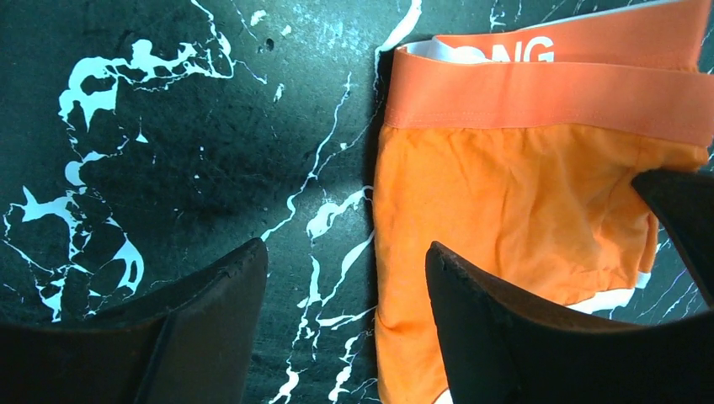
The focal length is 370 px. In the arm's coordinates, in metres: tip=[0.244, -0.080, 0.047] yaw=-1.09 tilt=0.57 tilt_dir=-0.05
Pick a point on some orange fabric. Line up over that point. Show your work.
Orange fabric: at (519, 142)
Spot straight below the gripper: (323, 216)
Offset right in the image ≈ 0.099 m
Offset up in the image ≈ 0.033 m
Image right, in the arm's axes = (cos(yaw), sin(yaw)) = (cos(-1.09), sin(-1.09)) = (0.462, -0.887)
Image up, in the arm's axes = (-sin(yaw), cos(yaw)) = (0.887, 0.462)
Move = offset right · image right + offset up · image up = 0.099 · (0.462, -0.887) + 0.033 · (0.887, 0.462) = (0.075, -0.073) m
Goal = tip + move = (0.244, -0.080) + (0.075, -0.073) = (0.319, -0.153) m
Length of the move = √(0.075² + (-0.073)²) = 0.105 m
Already lined up (within 0.02 m)? 0.105 ≥ 0.02, so no
